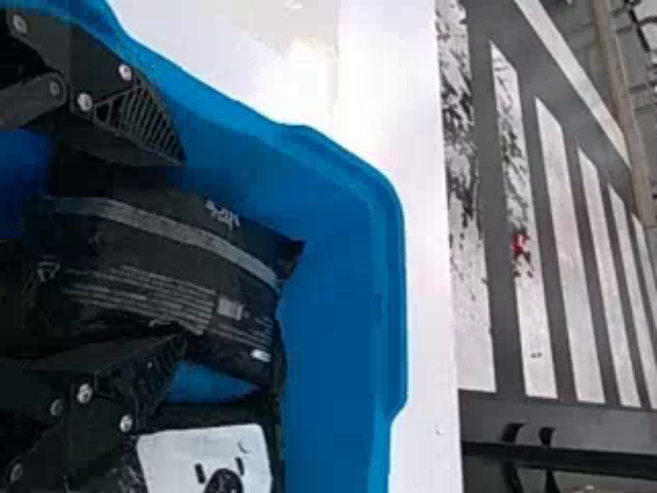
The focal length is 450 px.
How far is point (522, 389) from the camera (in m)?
2.178
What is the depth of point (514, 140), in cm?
288.8
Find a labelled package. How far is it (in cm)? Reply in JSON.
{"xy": [146, 261], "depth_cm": 16.7}
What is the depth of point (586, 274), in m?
3.365
